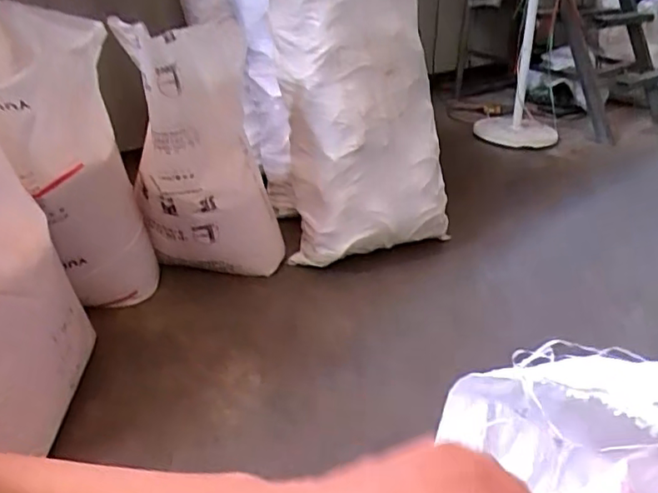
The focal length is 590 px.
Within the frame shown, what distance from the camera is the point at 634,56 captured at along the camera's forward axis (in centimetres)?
201.7

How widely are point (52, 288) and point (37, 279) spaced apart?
35 millimetres

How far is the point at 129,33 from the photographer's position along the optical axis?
1.338 m

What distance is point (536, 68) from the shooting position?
6.732 feet

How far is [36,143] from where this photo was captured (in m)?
1.288

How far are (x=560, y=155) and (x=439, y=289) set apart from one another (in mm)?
823

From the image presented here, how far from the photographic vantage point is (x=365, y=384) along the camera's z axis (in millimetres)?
1578

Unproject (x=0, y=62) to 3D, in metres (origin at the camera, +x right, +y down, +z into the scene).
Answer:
(-0.699, -0.393, 1.268)

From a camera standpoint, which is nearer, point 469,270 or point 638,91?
point 469,270

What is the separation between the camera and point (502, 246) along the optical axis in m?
1.626

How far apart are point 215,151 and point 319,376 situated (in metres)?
0.649

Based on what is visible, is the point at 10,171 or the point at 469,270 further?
the point at 469,270

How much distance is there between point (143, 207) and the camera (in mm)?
1454

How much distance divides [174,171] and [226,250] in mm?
243

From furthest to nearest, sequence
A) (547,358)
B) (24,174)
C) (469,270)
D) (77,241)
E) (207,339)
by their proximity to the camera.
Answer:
(469,270) → (207,339) → (77,241) → (24,174) → (547,358)

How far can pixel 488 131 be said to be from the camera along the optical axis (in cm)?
221.8

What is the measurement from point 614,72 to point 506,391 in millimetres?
1828

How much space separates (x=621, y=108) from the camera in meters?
2.111

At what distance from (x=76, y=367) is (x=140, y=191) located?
56.2 centimetres

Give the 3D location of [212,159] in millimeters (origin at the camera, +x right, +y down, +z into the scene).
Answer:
(-272, -204, 1391)

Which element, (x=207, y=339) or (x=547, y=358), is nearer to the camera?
(x=547, y=358)

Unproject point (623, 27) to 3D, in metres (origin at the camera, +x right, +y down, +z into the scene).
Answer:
(0.986, -0.732, 1.973)

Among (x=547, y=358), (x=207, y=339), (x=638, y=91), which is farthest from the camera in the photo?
(x=638, y=91)
